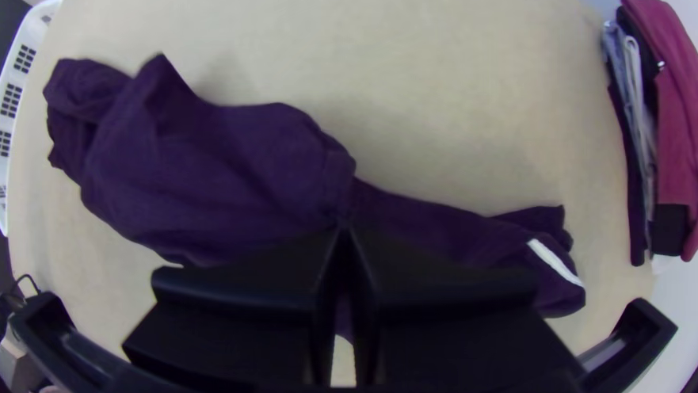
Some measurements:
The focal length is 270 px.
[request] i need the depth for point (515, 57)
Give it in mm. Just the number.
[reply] 196
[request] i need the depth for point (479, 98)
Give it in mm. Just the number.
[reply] 197
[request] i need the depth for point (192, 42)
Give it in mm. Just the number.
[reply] 192
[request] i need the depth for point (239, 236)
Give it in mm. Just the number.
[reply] 193
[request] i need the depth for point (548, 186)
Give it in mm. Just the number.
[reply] 200
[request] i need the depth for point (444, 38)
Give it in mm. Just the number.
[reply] 195
